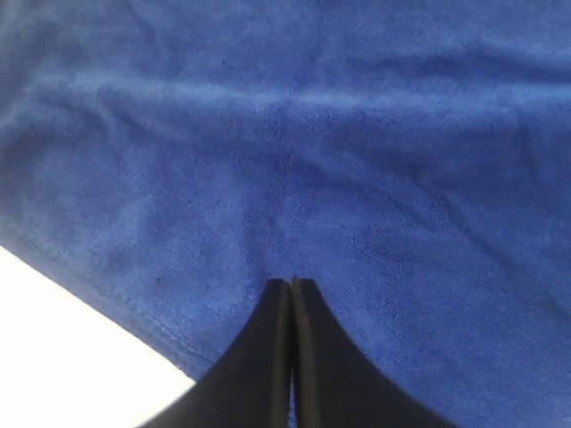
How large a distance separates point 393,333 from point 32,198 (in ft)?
0.559

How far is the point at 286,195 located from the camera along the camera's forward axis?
0.189 metres

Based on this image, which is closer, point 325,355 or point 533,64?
point 325,355

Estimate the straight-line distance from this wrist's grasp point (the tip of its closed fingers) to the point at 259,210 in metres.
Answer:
0.074

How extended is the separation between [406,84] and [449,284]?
0.276 ft

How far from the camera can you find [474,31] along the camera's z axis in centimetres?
17.8

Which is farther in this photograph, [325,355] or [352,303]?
[352,303]

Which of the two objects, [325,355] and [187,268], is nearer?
[325,355]

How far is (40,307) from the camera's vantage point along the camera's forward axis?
0.682 ft

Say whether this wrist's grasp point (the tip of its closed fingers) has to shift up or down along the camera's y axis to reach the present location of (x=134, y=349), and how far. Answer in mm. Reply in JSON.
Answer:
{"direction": "down", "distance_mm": 40}

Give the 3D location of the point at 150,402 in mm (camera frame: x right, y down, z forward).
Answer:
(-61, 95, 203)

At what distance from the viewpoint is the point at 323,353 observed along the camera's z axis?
0.262ft

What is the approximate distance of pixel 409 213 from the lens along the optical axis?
18.1 cm

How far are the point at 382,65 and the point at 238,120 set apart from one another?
0.064 m

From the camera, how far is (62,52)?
0.674 ft

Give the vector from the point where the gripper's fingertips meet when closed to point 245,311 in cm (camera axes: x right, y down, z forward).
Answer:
(-1.7, 1.7, 6.4)

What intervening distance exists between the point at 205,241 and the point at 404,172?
0.291ft

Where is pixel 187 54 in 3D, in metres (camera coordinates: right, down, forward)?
(-0.043, -0.062, 0.196)

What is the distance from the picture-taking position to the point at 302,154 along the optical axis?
186 millimetres

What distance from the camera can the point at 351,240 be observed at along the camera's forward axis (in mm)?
184

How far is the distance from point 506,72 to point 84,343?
0.218 m

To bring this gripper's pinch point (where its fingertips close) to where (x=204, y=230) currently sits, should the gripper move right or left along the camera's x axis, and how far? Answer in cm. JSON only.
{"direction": "left", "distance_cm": 3.6}

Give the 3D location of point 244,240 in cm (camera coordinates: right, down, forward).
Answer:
(-1.7, 2.0, 18.6)

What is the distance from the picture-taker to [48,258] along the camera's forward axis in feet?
0.651
